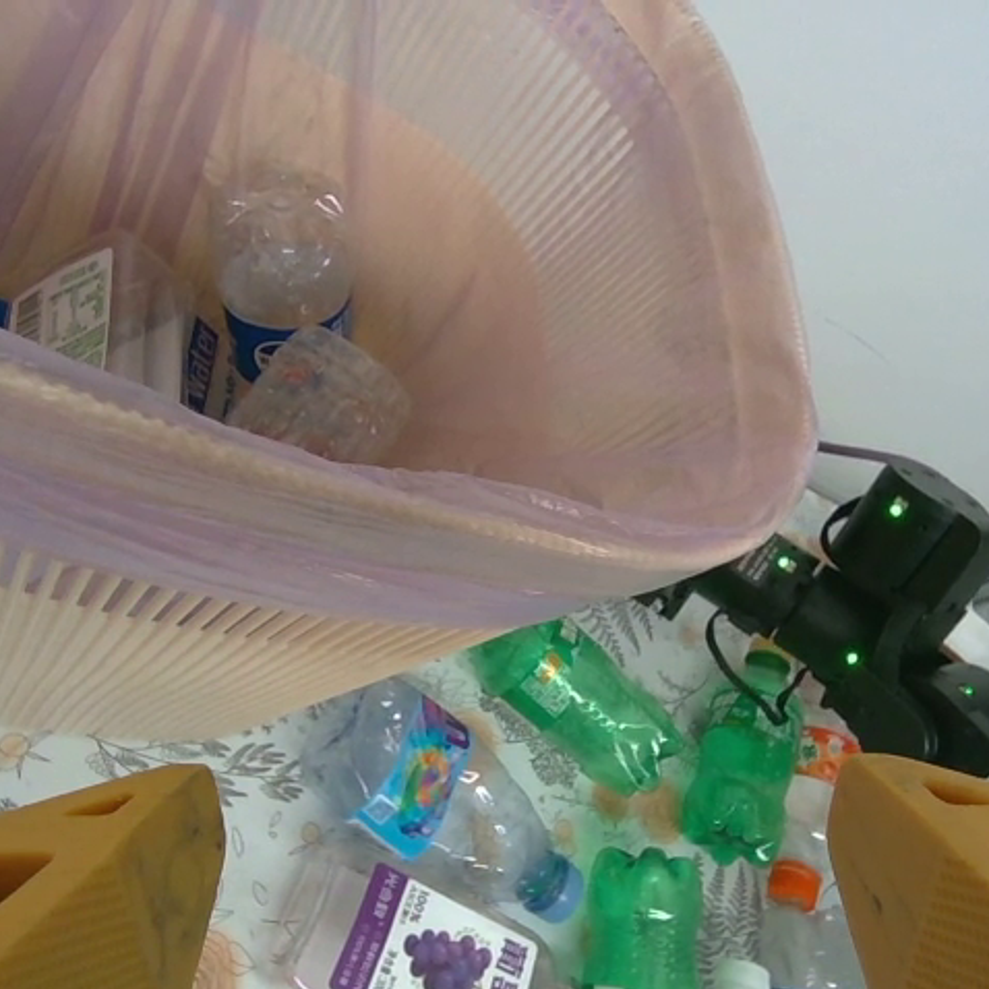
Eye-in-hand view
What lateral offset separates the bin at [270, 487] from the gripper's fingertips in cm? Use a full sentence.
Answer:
In the left-right direction, the bin is displaced from the claw by 3.5 cm left.
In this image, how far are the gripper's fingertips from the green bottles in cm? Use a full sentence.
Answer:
Right now, the green bottles are 35.8 cm from the gripper tips.
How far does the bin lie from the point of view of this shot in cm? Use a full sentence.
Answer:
From the viewpoint of this photo, the bin is 11.3 cm away.
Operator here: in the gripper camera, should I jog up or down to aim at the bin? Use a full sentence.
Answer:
To face the bin head-on, the arm should shift in its camera frame up.
